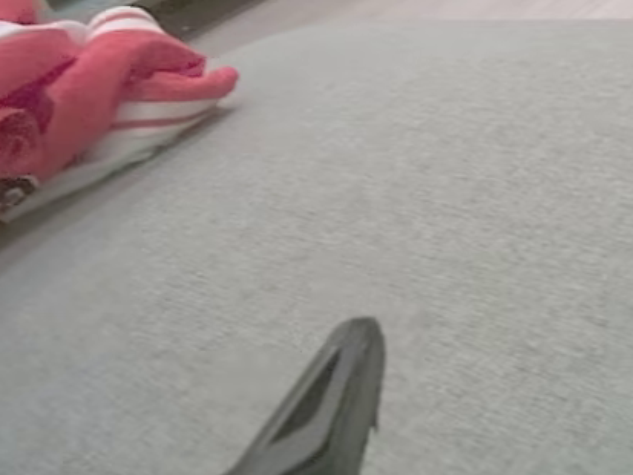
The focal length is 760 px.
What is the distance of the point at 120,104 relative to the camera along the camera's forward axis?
15.08 inches

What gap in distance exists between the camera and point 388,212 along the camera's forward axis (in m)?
0.263

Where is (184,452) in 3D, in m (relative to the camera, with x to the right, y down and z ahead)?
(-0.033, 0.056, 0.209)

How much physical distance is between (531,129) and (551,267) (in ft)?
0.291

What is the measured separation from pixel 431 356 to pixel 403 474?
0.036m

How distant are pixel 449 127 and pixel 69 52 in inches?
6.91

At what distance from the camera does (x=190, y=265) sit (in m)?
0.288

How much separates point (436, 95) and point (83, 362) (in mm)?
176

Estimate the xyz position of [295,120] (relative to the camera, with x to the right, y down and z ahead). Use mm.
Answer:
(-8, -54, 373)

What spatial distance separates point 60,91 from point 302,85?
0.114m

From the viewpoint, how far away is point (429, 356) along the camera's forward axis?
19.3 cm

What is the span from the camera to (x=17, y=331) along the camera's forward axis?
0.304 meters

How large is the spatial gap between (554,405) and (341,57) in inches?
12.42

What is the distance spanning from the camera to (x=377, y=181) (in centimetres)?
28.4

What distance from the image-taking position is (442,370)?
187 mm

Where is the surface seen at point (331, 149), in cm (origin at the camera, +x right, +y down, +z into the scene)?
(0.7, -3.6, 32.5)

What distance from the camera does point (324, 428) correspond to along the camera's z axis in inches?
3.48

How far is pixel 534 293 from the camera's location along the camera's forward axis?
0.194m
